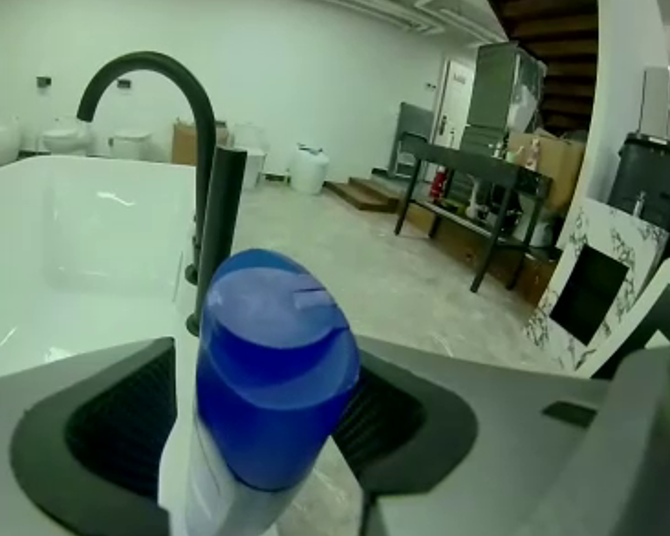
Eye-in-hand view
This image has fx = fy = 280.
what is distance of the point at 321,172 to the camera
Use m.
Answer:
~3.18m.
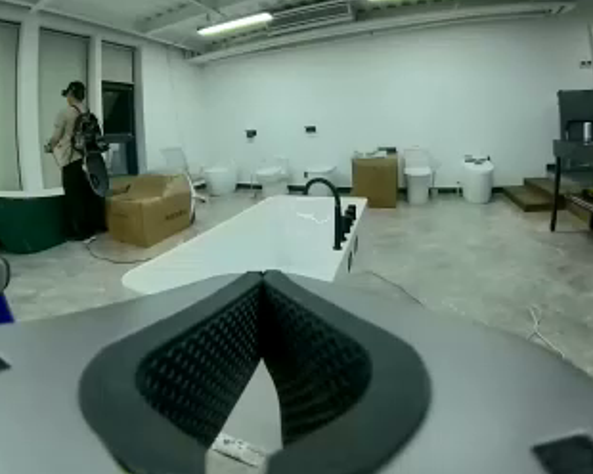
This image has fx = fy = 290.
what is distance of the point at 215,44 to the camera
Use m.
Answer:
~4.37m.
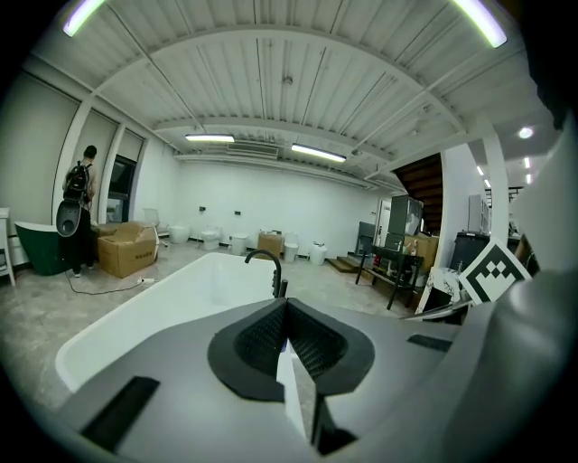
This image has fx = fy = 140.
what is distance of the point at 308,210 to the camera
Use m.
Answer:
~3.86m.
